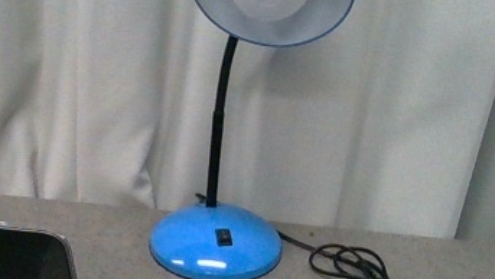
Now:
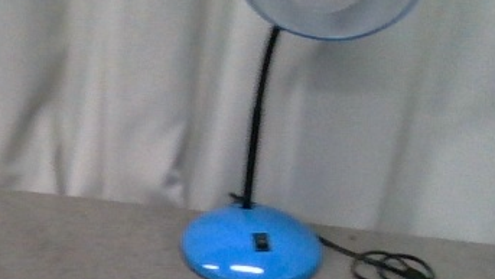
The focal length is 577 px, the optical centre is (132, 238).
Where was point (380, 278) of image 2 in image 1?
[335, 269]
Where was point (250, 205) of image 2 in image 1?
[214, 204]
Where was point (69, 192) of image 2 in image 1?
[44, 196]
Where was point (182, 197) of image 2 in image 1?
[151, 198]
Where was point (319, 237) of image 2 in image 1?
[280, 233]
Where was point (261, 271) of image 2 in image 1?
[225, 264]
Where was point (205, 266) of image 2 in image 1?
[172, 261]
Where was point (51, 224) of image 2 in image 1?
[26, 225]
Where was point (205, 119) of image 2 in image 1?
[171, 123]
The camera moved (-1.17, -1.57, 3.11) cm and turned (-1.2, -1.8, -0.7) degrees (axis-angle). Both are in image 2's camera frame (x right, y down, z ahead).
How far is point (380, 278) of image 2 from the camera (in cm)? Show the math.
In image 1: (335, 269)
Lens distortion: small
With the camera's turn undone = (335, 269) rotated by (1.2, 1.8, 0.7) degrees = (355, 260)
Disparity in x = 355 − 380 = -25 px
Pixels from centre = 355 − 132 = 223 px
Depth = (focal length × move right − pixels from centre × move ahead) ÷ disparity = (577 × (-1.17) − 223 × 3.11) ÷ (-25) = (-675.09 − 693.53) ÷ (-25) = -1368.62 ÷ (-25) = 54.7 cm
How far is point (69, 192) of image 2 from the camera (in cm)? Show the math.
In image 1: (44, 196)
Lens distortion: small
With the camera's turn undone = (44, 196) rotated by (1.2, 1.8, 0.7) degrees = (63, 183)
Disparity in y = 183 − 192 = -9 px, too small to triangulate
Depth by eye ≈ 71.0 cm
